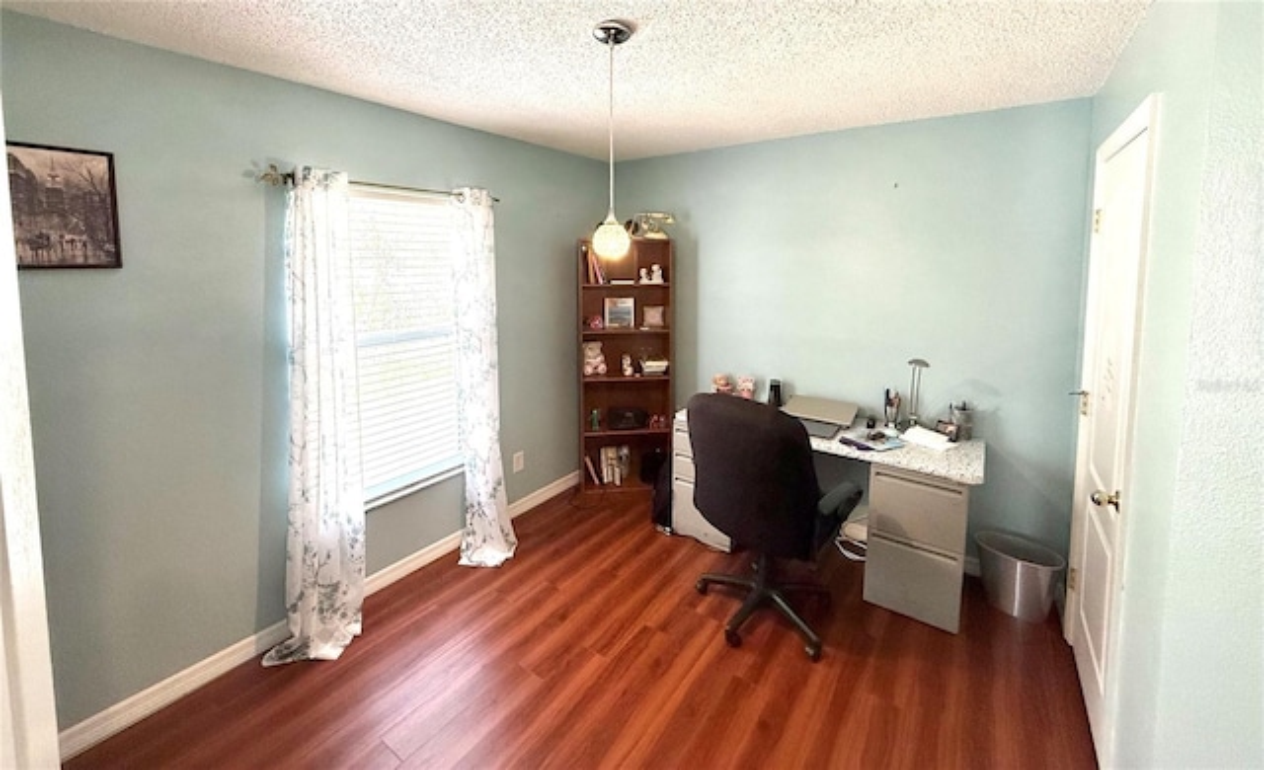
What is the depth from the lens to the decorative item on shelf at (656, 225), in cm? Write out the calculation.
Opposite edges: (632, 221), (675, 222)
Actual span across the view ≈ 27.9 cm
Span in the image = √((675 − 632)² + (222 − 221)²) = 43 px
Focal length ≈ 580 px
Distance = focal length × actual span / span in the image = 580 × 27.9 / 43 = 376.3 cm
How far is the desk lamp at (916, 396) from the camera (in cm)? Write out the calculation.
Opposite edges: (915, 357), (916, 424)
Actual span across the view ≈ 35.0 cm
Span in the image = √((916 − 915)² + (424 − 357)²) = 67 px
Distance = focal length × actual span / span in the image = 580 × 35.0 / 67 = 303.0 cm
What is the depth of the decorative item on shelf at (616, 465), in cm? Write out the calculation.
Opposite edges: (615, 446), (615, 486)
Actual span across the view ≈ 27.9 cm
Span in the image = 486 − 446 = 40 px
Distance = focal length × actual span / span in the image = 580 × 27.9 / 40 = 404.6 cm
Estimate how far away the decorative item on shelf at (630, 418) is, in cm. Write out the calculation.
Opposite edges: (607, 418), (649, 418)
Actual span across the view ≈ 28.6 cm
Span in the image = 649 − 607 = 42 px
Distance = focal length × actual span / span in the image = 580 × 28.6 / 42 = 395.0 cm
